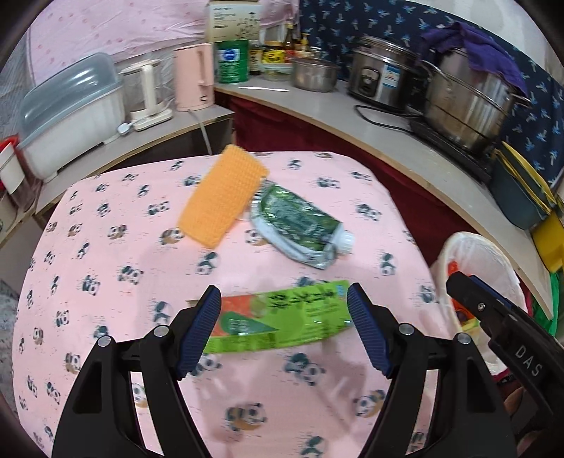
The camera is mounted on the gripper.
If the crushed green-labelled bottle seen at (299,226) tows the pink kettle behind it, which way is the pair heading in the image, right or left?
Right.
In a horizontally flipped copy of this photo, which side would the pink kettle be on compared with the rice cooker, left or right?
Right.
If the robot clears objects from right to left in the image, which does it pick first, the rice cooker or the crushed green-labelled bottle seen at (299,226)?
The rice cooker.
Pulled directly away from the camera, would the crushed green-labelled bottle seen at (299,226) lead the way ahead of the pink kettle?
No.
